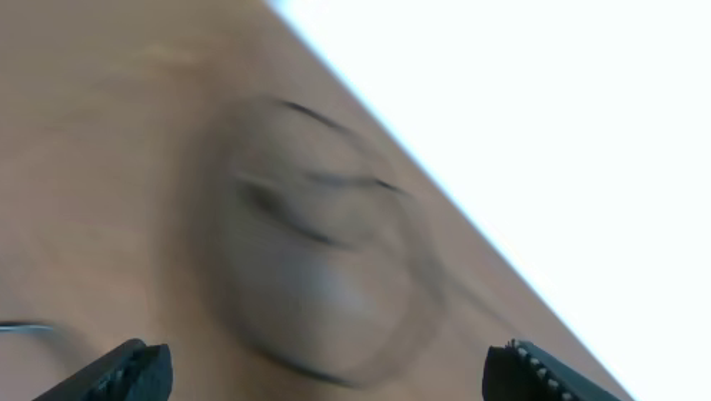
Q: How far is the surface at <57, 275> from where the picture was taken?
A: ~301 millimetres
Q: Check the photo: how much farther is the surface at <498, 215> than the surface at <219, 338>?
A: ~176 millimetres
Q: Is it the case that the surface at <650, 92> is closer to the camera than the surface at <697, 267>? Yes or no?
A: yes
Q: Estimate the extra distance from the camera to the surface at <429, 169> compared with the surface at <488, 58>.
A: ~111 millimetres
Q: Q: distance between the surface at <219, 338> and the surface at <697, 267>?
A: ~422 millimetres
Q: What's the straight distance from the surface at <429, 169> over to the surface at <650, 92>?
A: ~223 millimetres
Q: what is distance between the surface at <498, 215> and the surface at <57, 275>
A: ~419 millimetres
